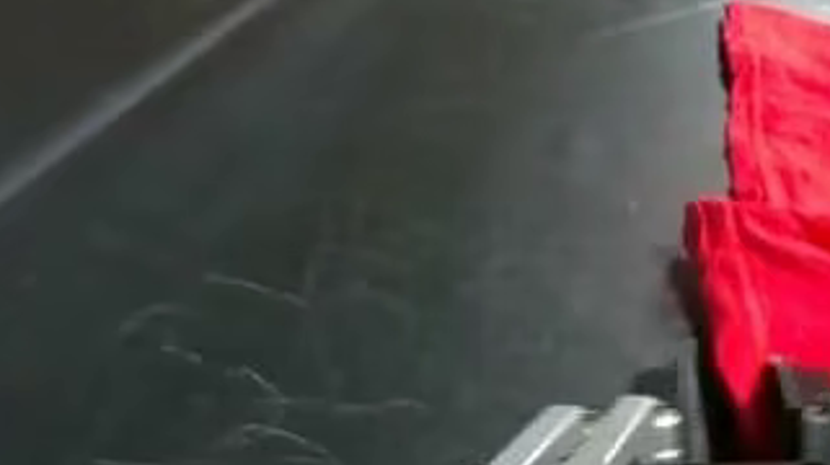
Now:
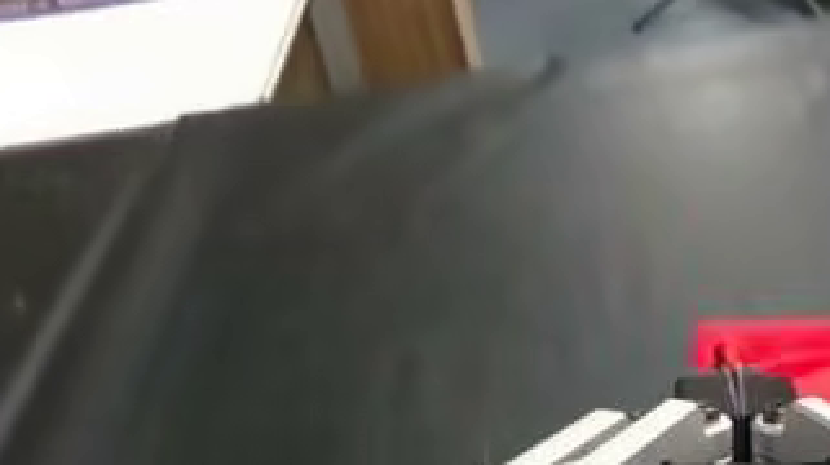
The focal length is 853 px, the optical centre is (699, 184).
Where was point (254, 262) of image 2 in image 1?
[429, 30]
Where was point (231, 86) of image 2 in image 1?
out of view
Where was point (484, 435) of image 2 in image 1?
[628, 208]
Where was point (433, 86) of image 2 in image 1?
out of view
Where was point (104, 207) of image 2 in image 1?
out of view
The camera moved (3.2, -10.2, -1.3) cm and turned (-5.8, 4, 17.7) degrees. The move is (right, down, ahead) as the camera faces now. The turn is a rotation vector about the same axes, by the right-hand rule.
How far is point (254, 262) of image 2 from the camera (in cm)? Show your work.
In image 1: (429, 30)
Lens distortion: small
With the camera's turn undone = (429, 30) rotated by (5.8, -4, -17.7) degrees = (307, 39)
Disparity in y = 39 − 262 = -223 px
Pixels from centre = 39 − 184 = -145 px
Depth = (focal length × move down − pixels from centre × move ahead) ÷ disparity = (853 × (-10.2) − (-145) × (-1.3)) ÷ (-223) = (-8700.6 − 188.5) ÷ (-223) = -8889.1 ÷ (-223) = 39.9 cm
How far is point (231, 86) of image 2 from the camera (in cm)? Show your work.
In image 1: out of view, so can't triangulate
Depth ≈ 57.5 cm
